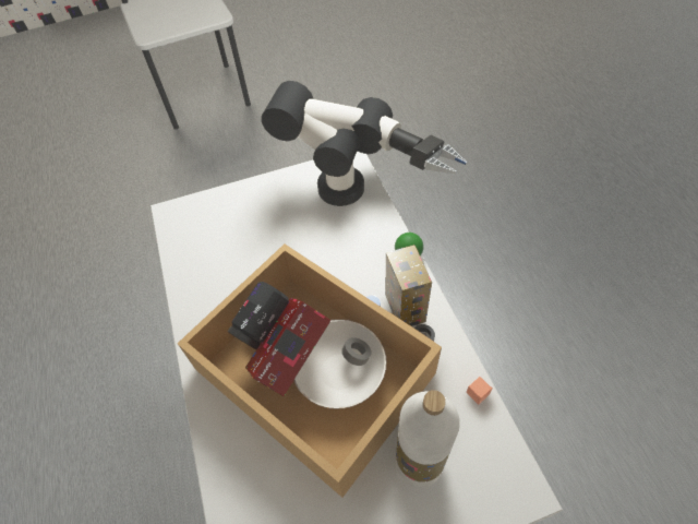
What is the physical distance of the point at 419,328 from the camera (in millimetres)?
1089

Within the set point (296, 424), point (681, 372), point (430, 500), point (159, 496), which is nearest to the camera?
point (430, 500)

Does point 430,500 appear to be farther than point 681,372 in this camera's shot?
No

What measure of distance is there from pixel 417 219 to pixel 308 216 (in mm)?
941

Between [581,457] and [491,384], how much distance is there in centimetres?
78.7

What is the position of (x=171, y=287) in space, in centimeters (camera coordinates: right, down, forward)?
(-41.3, 6.0, 120.1)

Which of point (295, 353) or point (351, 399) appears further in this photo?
point (351, 399)

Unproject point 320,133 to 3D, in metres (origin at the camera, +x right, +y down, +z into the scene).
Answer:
(-0.067, -0.295, 1.186)

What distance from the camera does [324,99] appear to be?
8.710 feet

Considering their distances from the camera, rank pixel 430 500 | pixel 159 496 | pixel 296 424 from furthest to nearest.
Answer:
pixel 159 496
pixel 296 424
pixel 430 500

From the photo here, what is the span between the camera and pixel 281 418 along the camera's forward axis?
3.300 feet

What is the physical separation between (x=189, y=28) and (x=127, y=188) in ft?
2.481

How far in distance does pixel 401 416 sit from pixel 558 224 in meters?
1.610

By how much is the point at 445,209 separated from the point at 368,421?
1361mm

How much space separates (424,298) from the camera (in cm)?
103.2

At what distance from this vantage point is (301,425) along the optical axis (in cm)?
99.7

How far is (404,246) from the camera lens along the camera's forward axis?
116.5cm

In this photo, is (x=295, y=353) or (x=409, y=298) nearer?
(x=295, y=353)

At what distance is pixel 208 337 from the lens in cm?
103.4

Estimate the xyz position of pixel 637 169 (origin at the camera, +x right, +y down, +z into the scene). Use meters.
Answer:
(1.271, -0.406, 2.272)

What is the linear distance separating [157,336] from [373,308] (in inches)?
46.44

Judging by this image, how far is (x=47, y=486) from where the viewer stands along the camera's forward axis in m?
1.607

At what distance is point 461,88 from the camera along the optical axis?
2656mm
